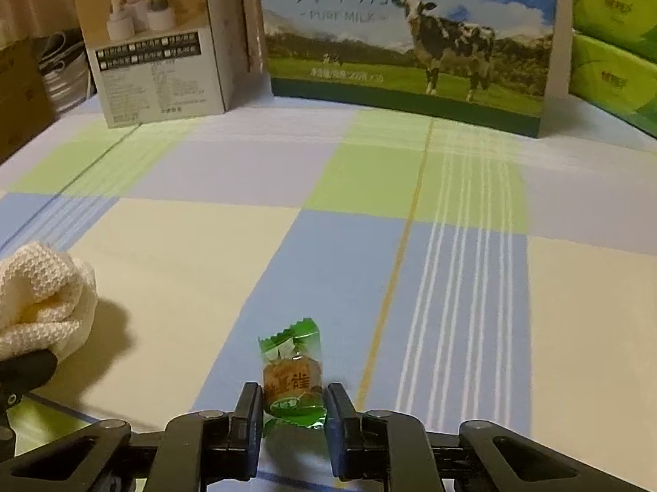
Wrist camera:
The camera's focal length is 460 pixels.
closer one (the humidifier box at (155, 30), the green-wrapped candy at (294, 376)): the green-wrapped candy
the green-wrapped candy at (294, 376)_width: 2 cm
the blue milk carton box at (409, 18) distance from lens: 33 cm
